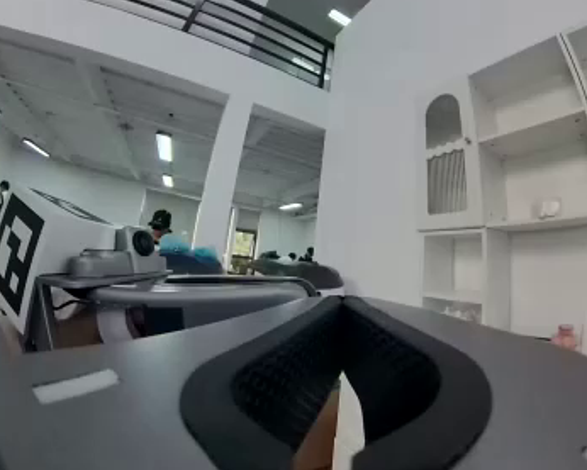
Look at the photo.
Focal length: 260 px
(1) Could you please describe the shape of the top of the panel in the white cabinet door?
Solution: A rounded arch
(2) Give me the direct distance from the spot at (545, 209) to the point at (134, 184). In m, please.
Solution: approx. 6.90 m
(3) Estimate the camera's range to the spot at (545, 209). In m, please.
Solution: approx. 0.53 m
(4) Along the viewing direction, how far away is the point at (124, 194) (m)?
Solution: approx. 5.62 m
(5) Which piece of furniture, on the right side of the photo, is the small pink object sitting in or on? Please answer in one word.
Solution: Cabinet
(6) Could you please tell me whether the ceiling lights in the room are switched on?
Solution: Yes, the visible ceiling lights are switched on.
